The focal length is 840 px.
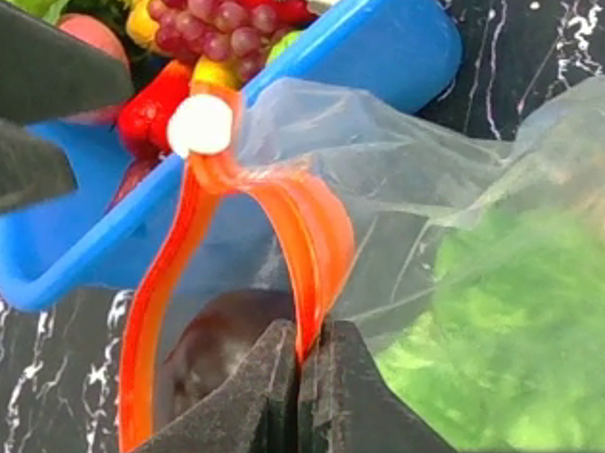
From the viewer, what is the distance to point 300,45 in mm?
383

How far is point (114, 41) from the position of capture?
57.6 cm

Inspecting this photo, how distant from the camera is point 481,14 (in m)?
0.484

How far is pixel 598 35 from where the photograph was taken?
0.432 m

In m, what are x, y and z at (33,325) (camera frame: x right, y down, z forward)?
(-0.214, 0.079, 0.679)

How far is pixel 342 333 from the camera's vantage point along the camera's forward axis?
135 millimetres

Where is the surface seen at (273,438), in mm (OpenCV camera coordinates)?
(-4, 27, 106)

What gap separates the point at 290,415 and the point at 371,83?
12.83 inches

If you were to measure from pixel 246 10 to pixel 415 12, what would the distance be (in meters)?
0.143

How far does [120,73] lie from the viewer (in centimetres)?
29.2

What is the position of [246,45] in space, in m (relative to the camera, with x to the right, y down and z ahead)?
(-0.033, -0.112, 0.518)

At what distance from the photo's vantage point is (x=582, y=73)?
16.93 inches

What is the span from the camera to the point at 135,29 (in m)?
0.591

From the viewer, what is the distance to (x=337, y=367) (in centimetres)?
11.6
